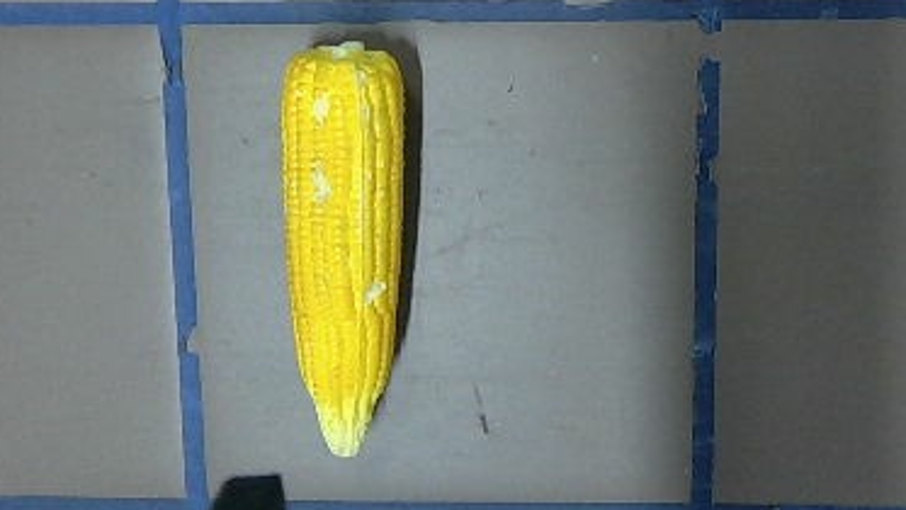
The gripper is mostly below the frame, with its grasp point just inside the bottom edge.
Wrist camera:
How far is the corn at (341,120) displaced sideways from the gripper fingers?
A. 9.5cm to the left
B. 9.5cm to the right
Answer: A. 9.5cm to the left
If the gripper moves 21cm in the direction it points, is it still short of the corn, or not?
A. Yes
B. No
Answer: A. Yes
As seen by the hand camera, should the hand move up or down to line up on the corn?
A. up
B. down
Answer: A. up
